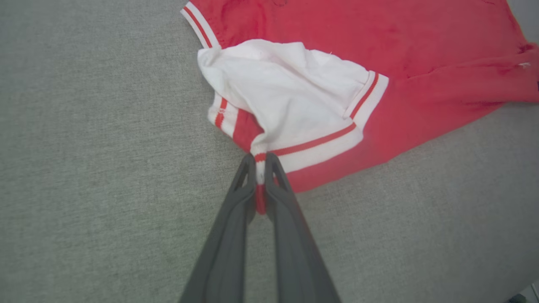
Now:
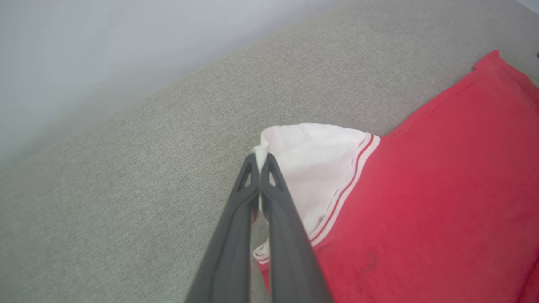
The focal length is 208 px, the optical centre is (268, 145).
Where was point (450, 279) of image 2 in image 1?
[417, 123]
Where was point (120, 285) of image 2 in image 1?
[106, 15]
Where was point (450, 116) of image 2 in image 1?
[466, 28]
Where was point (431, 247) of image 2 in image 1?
[407, 96]
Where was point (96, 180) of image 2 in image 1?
out of view
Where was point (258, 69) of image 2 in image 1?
out of view
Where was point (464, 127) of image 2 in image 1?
[477, 40]
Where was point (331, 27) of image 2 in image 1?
out of view
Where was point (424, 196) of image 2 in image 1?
[415, 62]
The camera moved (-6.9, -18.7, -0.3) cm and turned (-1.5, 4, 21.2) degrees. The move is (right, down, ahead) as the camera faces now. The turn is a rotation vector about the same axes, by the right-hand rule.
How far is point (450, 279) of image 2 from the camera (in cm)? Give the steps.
Same point in image 1: (417, 123)
Lens distortion: too large to triangulate
Depth: about 17.9 cm
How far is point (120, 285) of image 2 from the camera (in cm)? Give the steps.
Same point in image 1: (106, 15)
Lens distortion: too large to triangulate
Depth: about 17.7 cm
